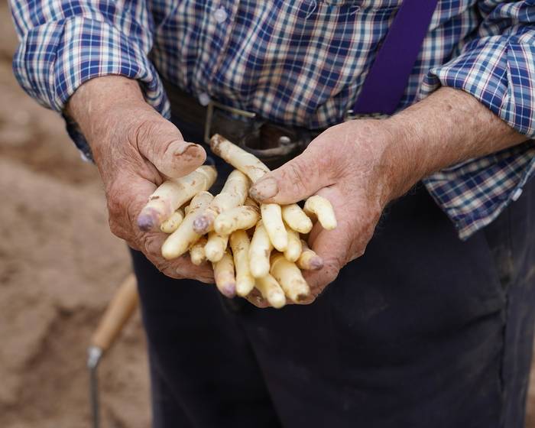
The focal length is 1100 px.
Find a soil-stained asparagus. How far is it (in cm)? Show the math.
Position in the image: (174, 196)
Edges: (137, 224), (214, 167)
Size in the image = sqrt((214 - 137)^2 + (224 - 167)^2) = 96 px
Actual size ≈ 7.6 cm
Distance = focal length * actual size / size in the image = 1100 * 7.6 / 96 = 87.1 cm
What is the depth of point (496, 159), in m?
0.998
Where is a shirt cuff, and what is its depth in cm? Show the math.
Position in the image: (82, 64)
Edges: (14, 56), (158, 76)
Size in the image = sqrt((158 - 14)^2 + (76 - 56)^2) = 145 px
Actual size ≈ 13.1 cm
Distance = focal length * actual size / size in the image = 1100 * 13.1 / 145 = 99.4 cm
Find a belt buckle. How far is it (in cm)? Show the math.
Position in the image: (225, 108)
Edges: (204, 123), (252, 111)
Size in the image = sqrt((252 - 204)^2 + (123 - 111)^2) = 49 px
Actual size ≈ 4.7 cm
Distance = focal length * actual size / size in the image = 1100 * 4.7 / 49 = 105.5 cm
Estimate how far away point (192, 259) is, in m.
0.867
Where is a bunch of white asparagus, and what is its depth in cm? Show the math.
Position in the image: (238, 229)
Edges: (159, 186), (316, 269)
Size in the image = sqrt((316 - 159)^2 + (269 - 186)^2) = 178 px
Actual size ≈ 14.0 cm
Distance = focal length * actual size / size in the image = 1100 * 14.0 / 178 = 86.5 cm
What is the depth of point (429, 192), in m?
1.009
